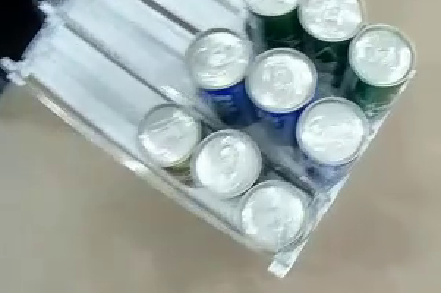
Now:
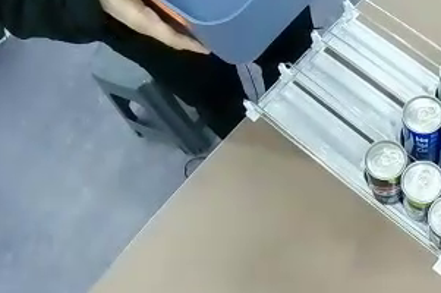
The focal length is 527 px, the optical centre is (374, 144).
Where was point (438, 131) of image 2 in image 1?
[241, 83]
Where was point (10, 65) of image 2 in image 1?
out of view
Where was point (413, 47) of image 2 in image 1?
out of view
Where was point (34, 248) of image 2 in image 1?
out of view
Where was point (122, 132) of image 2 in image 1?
out of view
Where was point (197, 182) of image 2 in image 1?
out of view
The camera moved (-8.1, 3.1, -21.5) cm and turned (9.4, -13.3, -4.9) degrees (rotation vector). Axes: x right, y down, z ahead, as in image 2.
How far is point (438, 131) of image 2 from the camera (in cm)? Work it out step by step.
In image 1: (241, 83)
Lens distortion: small
With the camera's turn undone = (241, 83) rotated by (-9.4, 13.3, 4.9) degrees = (368, 165)
Parallax in x = 368 - 438 = -70 px
Pixels from centre = 368 - 374 = -6 px
Depth = (focal length * move right - pixels from centre * move ahead) / parallax = (527 * (-8.1) - (-6) * (-21.5)) / (-70) = (-4268.7 - 129) / (-70) = -4397.7 / (-70) = 62.8 cm
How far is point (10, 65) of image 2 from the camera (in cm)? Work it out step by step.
In image 1: out of view, so can't triangulate
Estimated depth: about 193.7 cm
